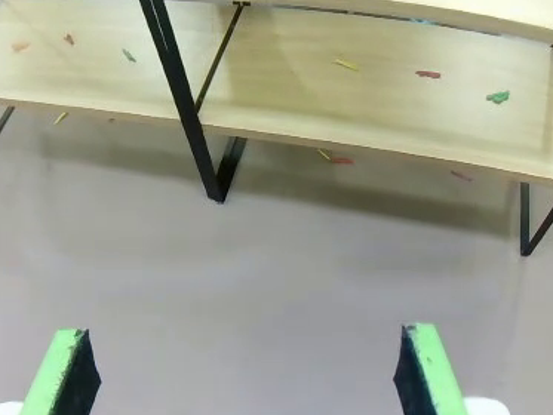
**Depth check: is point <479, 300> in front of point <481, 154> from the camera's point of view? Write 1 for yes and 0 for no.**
0

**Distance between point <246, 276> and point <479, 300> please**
0.283 m

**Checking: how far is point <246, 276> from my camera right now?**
0.643 m

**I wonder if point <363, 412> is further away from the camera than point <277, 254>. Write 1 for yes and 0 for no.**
0

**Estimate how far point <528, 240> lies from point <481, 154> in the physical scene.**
0.189 m

